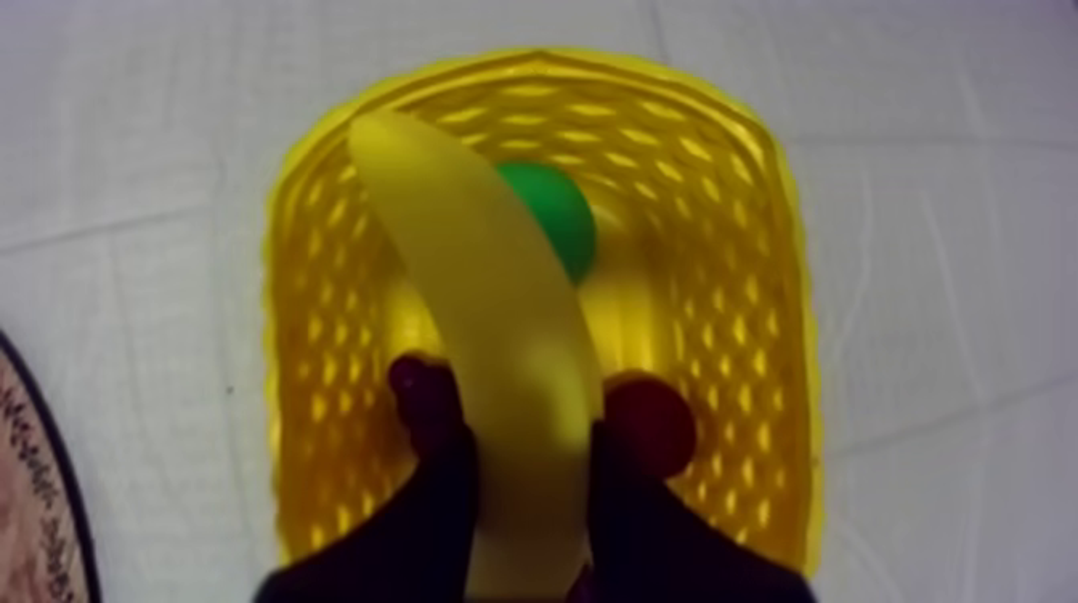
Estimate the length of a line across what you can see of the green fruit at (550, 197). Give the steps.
Physical size ≈ 4.6 cm
Edge pixels: (526, 162), (593, 260)
Apparent size = √((593 - 526)² + (260 - 162)²) = 119 px
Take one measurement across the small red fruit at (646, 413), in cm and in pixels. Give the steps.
Physical size ≈ 4.4 cm
Edge pixels: (621, 380), (685, 465)
Apparent size = √((685 - 621)² + (465 - 380)²) = 106 px
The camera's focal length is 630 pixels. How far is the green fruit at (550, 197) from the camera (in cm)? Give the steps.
Depth = focal length · physical size / apparent size = 630 · 4.6 / 119 = 24.4 cm
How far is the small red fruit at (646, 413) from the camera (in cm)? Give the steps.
Depth = focal length · physical size / apparent size = 630 · 4.4 / 106 = 26.2 cm
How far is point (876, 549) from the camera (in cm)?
29.4
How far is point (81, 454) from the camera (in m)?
0.247
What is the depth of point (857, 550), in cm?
29.2
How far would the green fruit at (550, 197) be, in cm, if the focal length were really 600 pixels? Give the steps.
Depth = focal length · physical size / apparent size = 600 · 4.6 / 119 = 23.2 cm
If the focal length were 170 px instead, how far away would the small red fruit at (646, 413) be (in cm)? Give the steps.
Depth = focal length · physical size / apparent size = 170 · 4.4 / 106 = 7.1 cm
